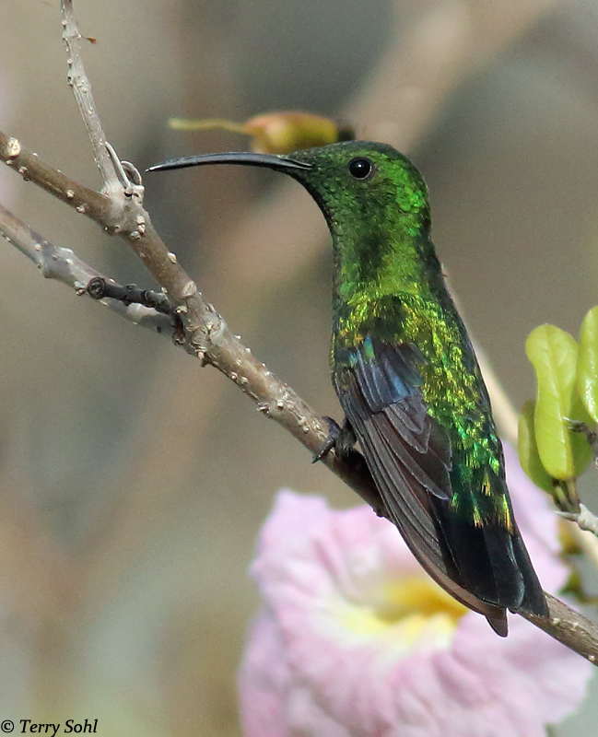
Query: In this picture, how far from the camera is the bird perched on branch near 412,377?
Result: About 20.2cm.
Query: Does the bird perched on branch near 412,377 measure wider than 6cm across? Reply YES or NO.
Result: NO.
